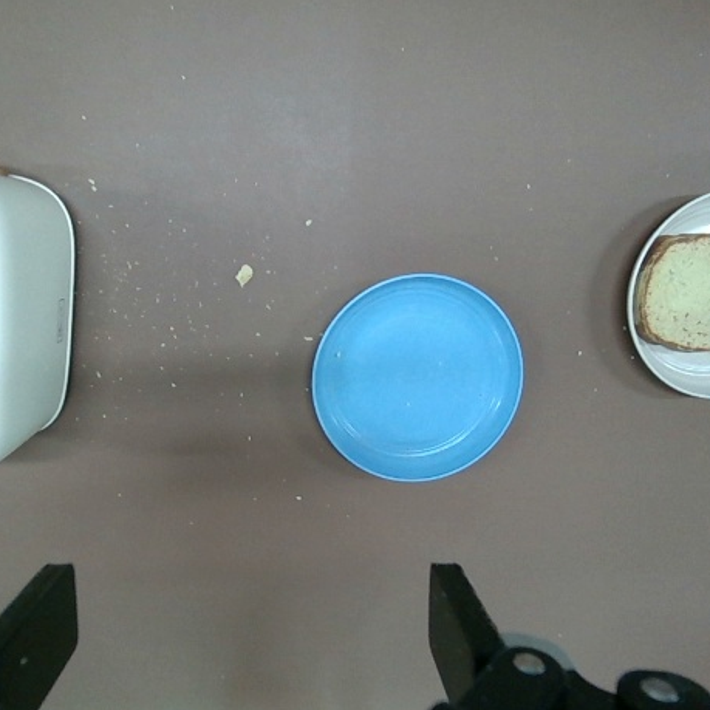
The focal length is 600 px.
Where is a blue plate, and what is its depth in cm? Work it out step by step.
Position in the image: (416, 373)
Endpoints: (313, 377), (522, 377)
Size in the image = 522 - 313 = 209 px
Physical size: about 19.7 cm
Distance from the camera = focal length * physical size / size in the image = 600 * 19.7 / 209 = 56.6 cm
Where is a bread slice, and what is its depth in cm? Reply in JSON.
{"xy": [709, 293], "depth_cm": 55.6}
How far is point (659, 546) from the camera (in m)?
0.626
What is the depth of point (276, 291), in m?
0.558
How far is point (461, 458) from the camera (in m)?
0.578
